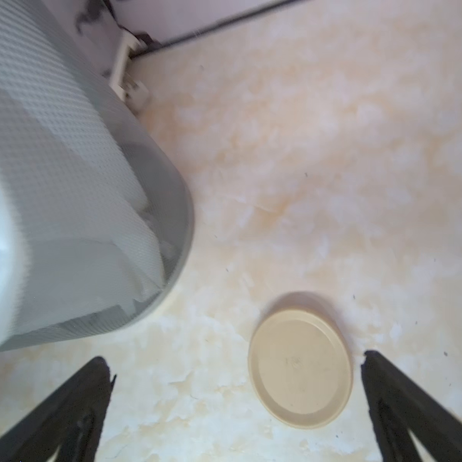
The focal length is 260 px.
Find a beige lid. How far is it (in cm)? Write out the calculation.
Location: (300, 371)
Endpoints: (253, 385), (347, 350)
Size in pixels = sqrt((347 - 253)**2 + (385 - 350)**2) = 100 px
True size ~ 8.0 cm
Distance = focal length * true size / size in pixels = 260 * 8.0 / 100 = 20.8 cm
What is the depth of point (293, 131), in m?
0.294
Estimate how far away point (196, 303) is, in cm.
26.8
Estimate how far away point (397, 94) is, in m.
0.273
